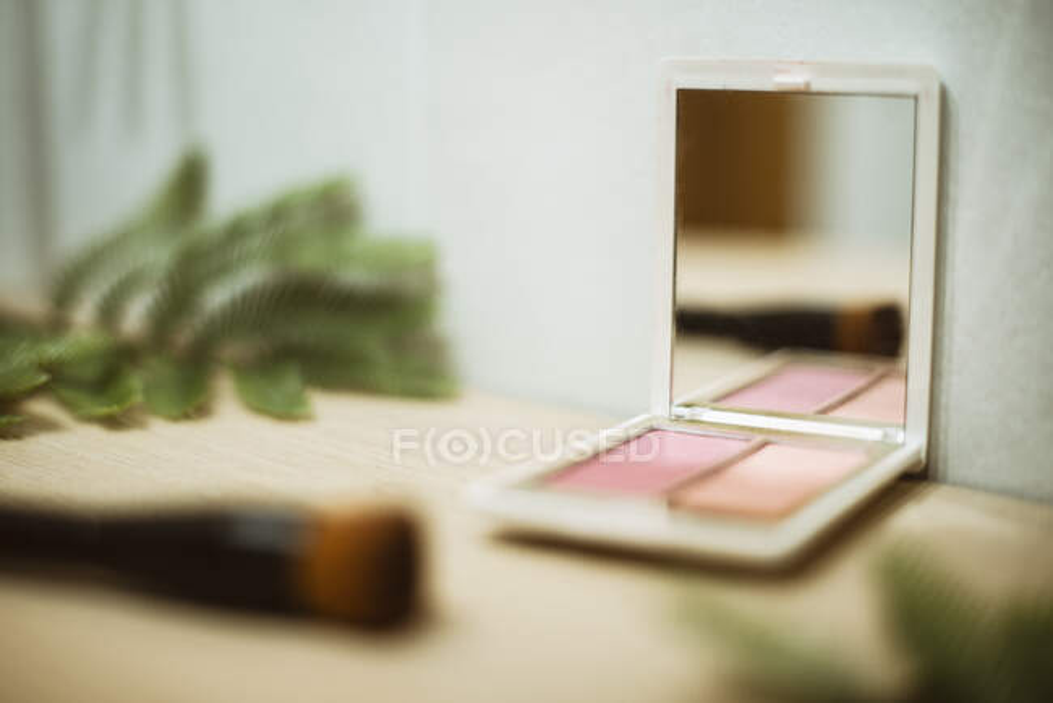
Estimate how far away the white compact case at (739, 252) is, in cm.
57.4
